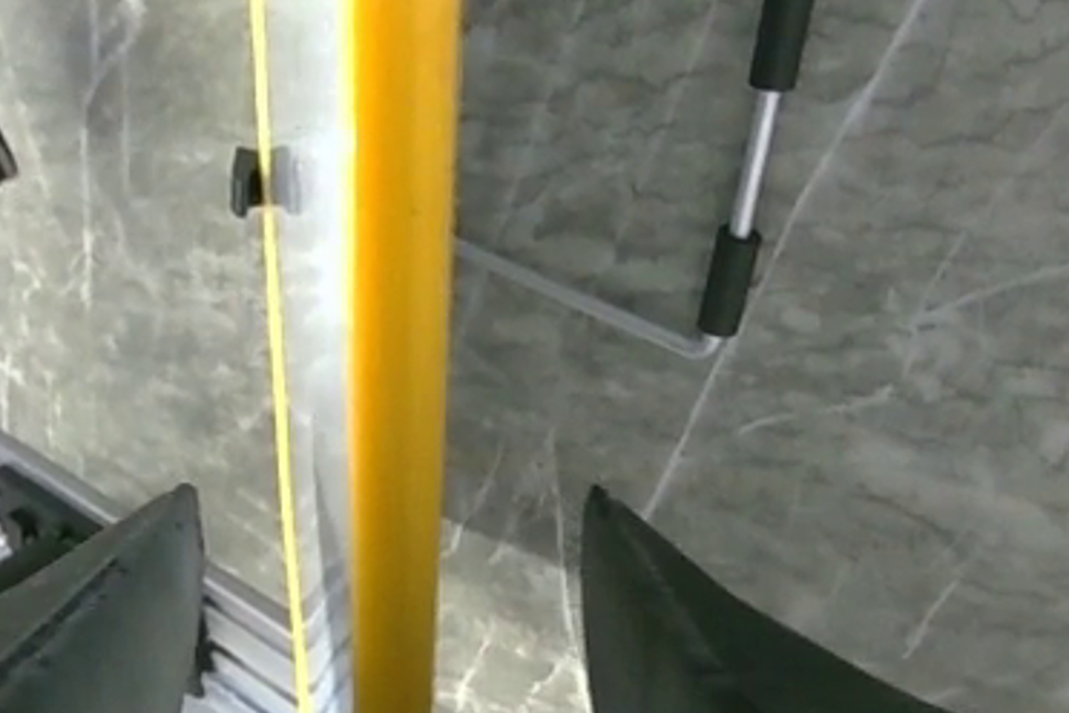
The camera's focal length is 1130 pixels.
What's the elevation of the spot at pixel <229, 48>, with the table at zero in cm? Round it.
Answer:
0 cm
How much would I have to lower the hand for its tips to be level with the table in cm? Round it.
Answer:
15 cm
